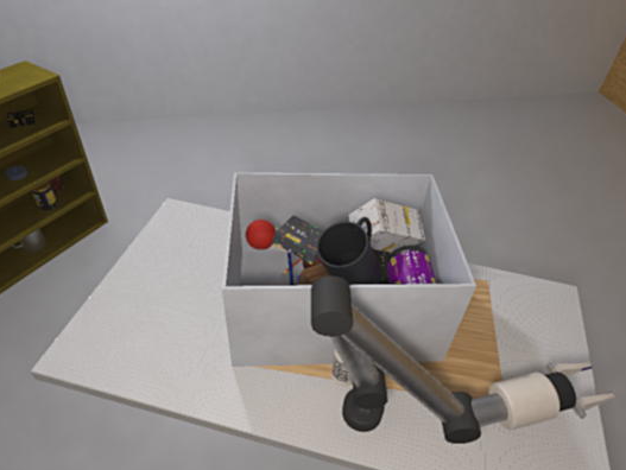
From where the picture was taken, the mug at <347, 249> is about 89.3 cm away.
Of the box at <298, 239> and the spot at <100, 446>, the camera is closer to the box at <298, 239>.
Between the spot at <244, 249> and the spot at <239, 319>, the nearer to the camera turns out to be the spot at <239, 319>.
